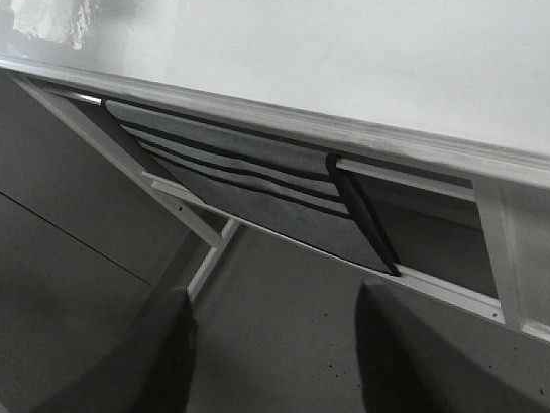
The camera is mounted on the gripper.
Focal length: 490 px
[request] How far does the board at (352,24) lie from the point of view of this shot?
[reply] 30.3 cm
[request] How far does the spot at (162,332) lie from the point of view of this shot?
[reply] 9.0 cm
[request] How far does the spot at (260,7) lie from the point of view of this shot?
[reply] 34.2 cm
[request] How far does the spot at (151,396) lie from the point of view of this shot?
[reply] 8.2 cm
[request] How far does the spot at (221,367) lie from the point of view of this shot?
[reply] 121.7 cm
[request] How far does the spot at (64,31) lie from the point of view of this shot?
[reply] 52.2 cm
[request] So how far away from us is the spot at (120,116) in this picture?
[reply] 69.3 cm
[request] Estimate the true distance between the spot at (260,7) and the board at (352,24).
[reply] 7.5 cm
